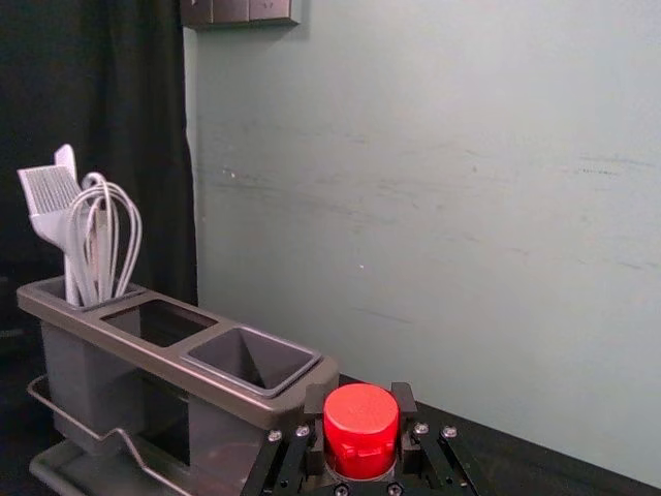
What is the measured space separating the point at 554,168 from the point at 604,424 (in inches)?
16.32

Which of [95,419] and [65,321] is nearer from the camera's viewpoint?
[65,321]

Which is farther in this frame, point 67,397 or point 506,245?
point 506,245

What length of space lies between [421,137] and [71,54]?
630mm

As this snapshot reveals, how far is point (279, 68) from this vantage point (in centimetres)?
76.7

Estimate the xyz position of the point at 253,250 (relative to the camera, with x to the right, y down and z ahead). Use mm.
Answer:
(-165, 4, 887)

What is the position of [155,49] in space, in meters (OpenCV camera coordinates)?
(-0.342, -0.393, 0.793)

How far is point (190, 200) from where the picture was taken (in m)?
0.897

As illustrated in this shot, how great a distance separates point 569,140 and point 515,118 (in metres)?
0.081

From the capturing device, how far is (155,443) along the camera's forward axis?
363 millimetres

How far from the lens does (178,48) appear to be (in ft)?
2.663

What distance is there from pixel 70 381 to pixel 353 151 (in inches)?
22.50

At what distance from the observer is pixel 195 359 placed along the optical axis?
215 mm

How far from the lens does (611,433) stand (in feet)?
2.102

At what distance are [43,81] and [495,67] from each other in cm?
74.9

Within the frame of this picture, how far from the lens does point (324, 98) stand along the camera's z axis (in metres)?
0.738

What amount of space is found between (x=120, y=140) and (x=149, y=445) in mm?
650

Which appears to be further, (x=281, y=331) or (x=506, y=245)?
(x=281, y=331)

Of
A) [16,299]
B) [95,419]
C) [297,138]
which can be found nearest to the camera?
[95,419]

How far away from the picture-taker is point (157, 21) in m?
0.782

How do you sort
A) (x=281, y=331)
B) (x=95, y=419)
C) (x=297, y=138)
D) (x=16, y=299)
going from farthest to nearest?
1. (x=281, y=331)
2. (x=297, y=138)
3. (x=16, y=299)
4. (x=95, y=419)

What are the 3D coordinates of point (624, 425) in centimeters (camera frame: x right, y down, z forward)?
(46.1, 27.6, 63.0)

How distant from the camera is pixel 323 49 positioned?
28.31 inches
